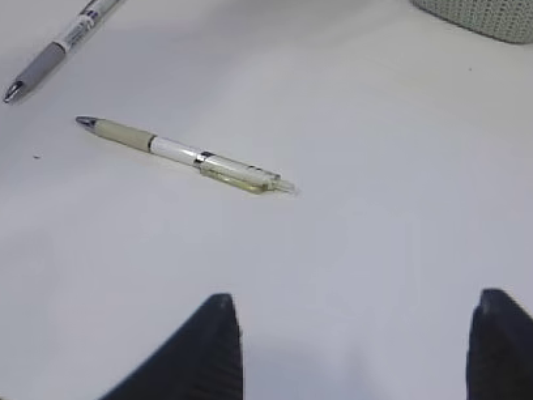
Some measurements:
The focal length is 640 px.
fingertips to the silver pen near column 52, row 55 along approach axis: 347 mm
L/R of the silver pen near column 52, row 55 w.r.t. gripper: left
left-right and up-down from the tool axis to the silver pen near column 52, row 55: left by 201 mm, down by 36 mm
